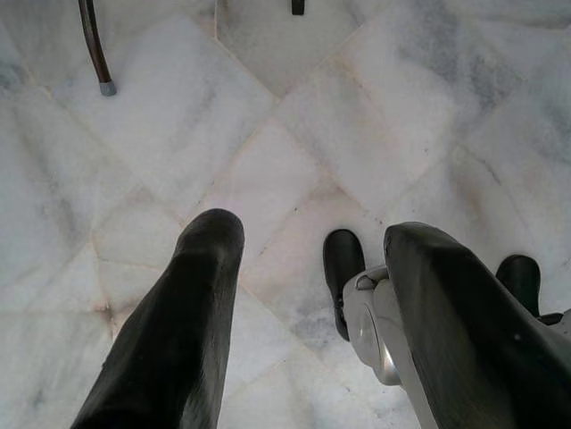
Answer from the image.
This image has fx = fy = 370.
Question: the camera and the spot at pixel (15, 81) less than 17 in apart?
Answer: no

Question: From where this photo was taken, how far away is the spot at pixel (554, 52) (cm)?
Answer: 61.7 cm

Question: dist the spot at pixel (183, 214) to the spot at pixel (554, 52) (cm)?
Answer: 70.7 cm

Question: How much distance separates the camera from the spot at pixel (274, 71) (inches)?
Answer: 25.0 in

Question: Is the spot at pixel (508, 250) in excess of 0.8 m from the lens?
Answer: no

